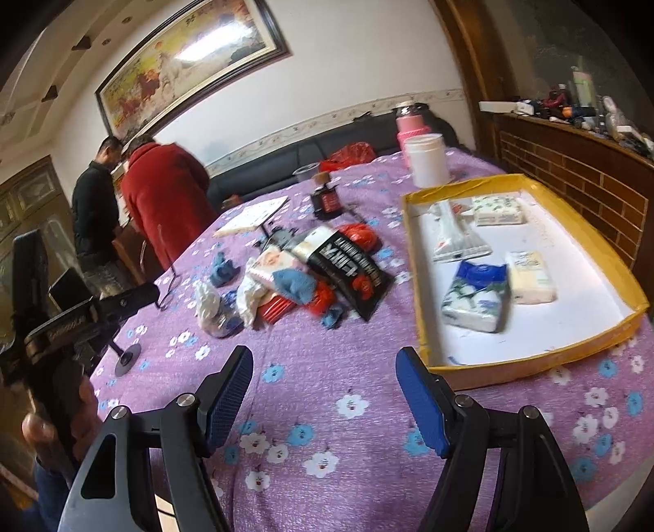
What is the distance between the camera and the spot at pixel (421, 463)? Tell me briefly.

0.128 m.

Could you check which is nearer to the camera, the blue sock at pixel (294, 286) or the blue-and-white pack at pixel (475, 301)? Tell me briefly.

It looks like the blue-and-white pack is nearer.

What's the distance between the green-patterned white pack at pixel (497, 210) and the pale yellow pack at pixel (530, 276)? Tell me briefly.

Roughly 0.137 m.

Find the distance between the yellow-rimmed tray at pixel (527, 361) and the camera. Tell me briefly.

The camera is 0.119 m from the yellow-rimmed tray at pixel (527, 361).

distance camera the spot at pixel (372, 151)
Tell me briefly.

It's roughly 1.328 m from the lens.

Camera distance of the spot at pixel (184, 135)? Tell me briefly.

About 1.598 m.

